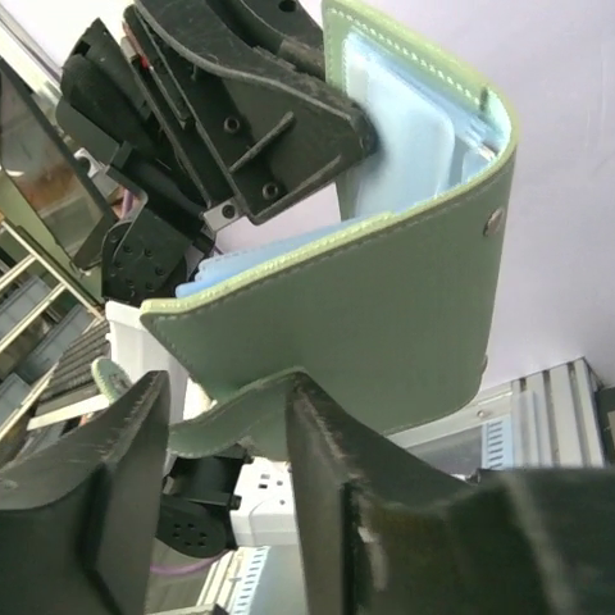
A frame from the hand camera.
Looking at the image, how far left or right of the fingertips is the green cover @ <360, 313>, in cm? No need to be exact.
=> right 3 cm
